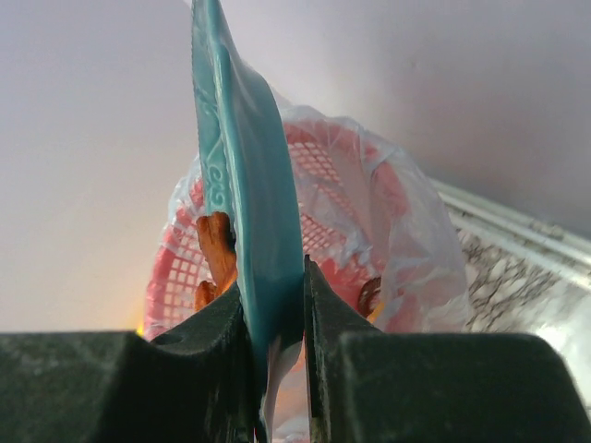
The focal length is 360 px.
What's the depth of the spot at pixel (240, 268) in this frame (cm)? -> 9.9
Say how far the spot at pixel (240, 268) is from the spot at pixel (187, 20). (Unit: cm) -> 46.7
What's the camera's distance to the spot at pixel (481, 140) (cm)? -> 31.0
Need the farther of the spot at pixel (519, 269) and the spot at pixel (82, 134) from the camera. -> spot at pixel (82, 134)
